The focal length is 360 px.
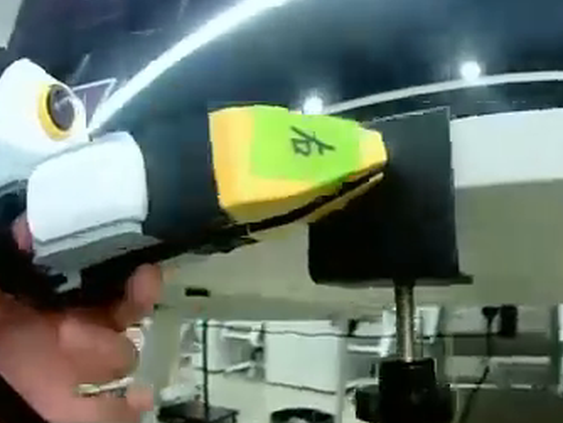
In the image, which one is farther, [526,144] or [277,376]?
[277,376]

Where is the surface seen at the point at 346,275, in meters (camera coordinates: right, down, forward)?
(0.021, 0.021, 0.112)

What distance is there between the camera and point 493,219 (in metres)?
0.12

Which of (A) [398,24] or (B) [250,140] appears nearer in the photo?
(B) [250,140]

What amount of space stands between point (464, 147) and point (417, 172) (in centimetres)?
1.8

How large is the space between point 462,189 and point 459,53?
126.27 inches

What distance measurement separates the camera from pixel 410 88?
3074mm

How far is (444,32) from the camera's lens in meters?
2.46

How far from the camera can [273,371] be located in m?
2.74

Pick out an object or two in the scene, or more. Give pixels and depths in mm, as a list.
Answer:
- black fixture [393,209]: 107 mm

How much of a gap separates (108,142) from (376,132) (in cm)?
7.8

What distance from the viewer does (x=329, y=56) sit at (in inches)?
117.80

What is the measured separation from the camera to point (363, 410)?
11.4 centimetres

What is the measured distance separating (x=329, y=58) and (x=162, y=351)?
2988 mm

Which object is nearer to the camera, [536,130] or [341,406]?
[536,130]

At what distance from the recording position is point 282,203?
0.09m

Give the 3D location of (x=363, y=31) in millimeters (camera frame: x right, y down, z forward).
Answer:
(562, -1524, 2646)

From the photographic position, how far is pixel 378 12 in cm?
243.0
